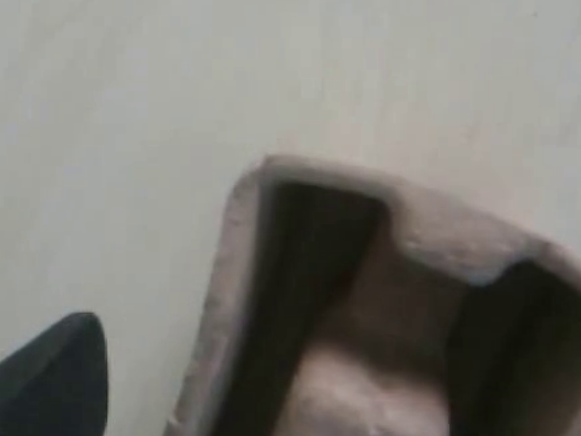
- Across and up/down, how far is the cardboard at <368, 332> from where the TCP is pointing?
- Right: 6 mm / up: 5 mm.
